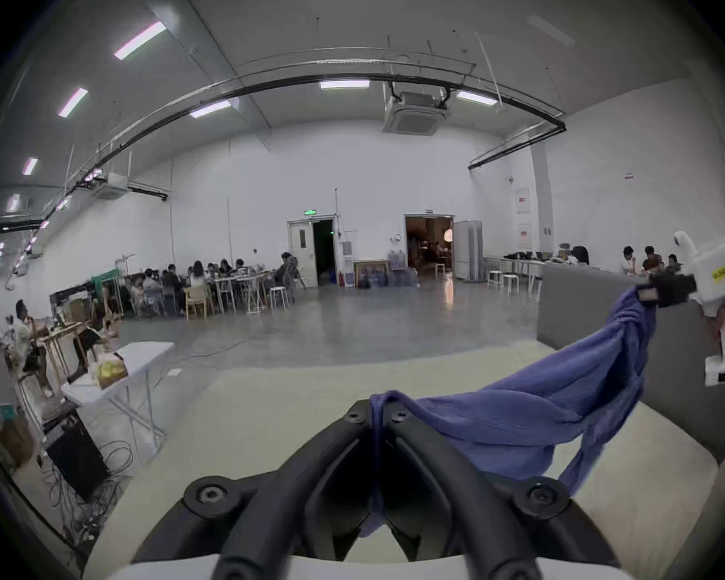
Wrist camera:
Q: please estimate depth for the point at (340, 101)
A: 5.08 m.
Q: What's the z-distance of the point at (355, 321) from the camera?
A: 3.74 m.
Q: Estimate the camera's range to the point at (475, 232).
A: 6.08 m.
